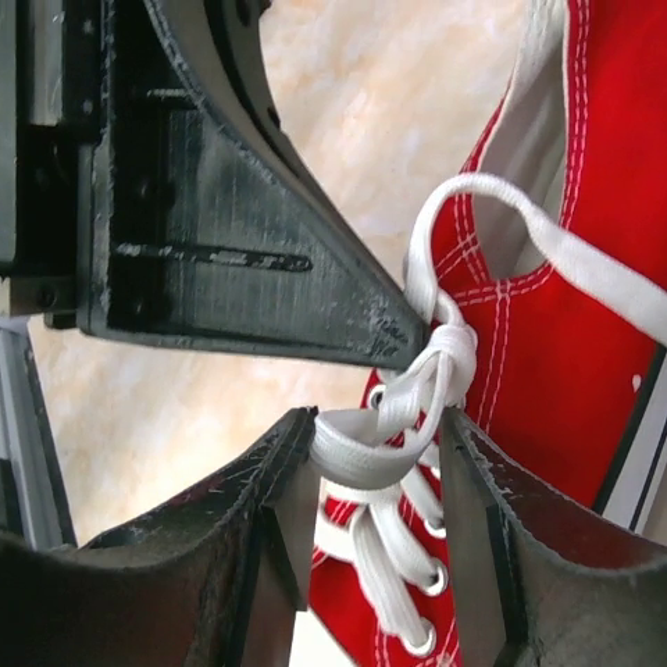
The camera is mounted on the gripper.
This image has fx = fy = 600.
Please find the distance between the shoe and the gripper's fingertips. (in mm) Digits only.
95
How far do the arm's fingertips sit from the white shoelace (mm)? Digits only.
22
